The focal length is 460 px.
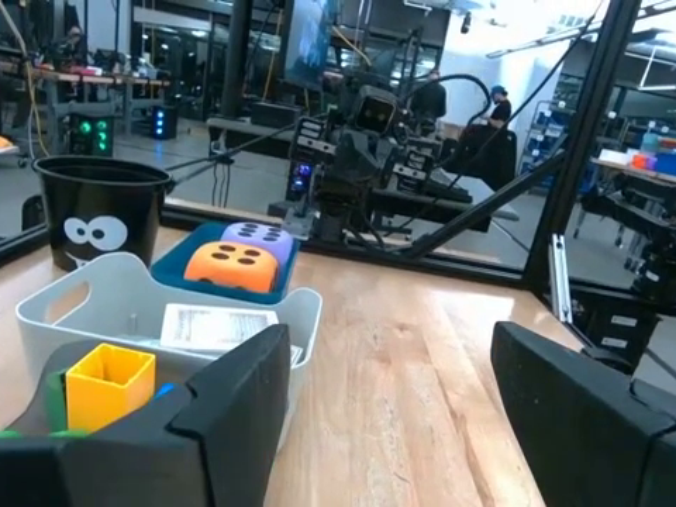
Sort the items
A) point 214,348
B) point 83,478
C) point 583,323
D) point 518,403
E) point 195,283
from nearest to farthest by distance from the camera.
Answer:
point 83,478 < point 518,403 < point 214,348 < point 195,283 < point 583,323

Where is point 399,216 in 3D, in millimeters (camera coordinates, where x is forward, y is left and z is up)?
(1126, -151, 91)

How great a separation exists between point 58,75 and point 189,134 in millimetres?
1109

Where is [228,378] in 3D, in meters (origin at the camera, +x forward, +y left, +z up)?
(0.076, 0.018, -0.021)

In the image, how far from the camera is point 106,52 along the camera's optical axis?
3.95 metres

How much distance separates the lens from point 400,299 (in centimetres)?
64.9

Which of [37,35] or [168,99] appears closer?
[37,35]

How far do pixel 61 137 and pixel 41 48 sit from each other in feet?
2.27

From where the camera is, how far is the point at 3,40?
3.56 m

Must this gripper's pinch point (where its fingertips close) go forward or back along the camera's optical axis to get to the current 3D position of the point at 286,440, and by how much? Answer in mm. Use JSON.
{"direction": "forward", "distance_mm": 238}

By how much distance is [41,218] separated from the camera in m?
0.67

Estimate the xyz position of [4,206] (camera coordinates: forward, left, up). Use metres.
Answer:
(2.932, 2.127, 0.299)

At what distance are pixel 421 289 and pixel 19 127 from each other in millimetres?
4475

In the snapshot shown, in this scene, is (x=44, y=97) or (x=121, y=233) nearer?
(x=121, y=233)

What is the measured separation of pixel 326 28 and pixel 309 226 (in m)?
0.72

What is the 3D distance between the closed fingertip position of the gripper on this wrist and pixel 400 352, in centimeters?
40.8

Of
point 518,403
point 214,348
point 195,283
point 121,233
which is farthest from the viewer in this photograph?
point 121,233

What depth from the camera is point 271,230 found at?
1.838 feet

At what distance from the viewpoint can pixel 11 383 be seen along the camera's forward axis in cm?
34.6

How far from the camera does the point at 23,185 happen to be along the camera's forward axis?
340.8 cm

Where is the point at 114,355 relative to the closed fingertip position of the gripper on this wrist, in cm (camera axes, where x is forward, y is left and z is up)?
(14.3, 13.5, -3.6)

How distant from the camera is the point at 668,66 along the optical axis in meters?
3.87

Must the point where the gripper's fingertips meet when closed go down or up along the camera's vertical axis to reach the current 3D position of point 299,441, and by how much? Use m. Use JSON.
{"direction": "down", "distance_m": 0.124}

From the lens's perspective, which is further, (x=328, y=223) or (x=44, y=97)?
(x=44, y=97)

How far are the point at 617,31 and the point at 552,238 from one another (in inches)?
12.56

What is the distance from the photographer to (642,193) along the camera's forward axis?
85.7cm

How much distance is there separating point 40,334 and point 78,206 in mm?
297
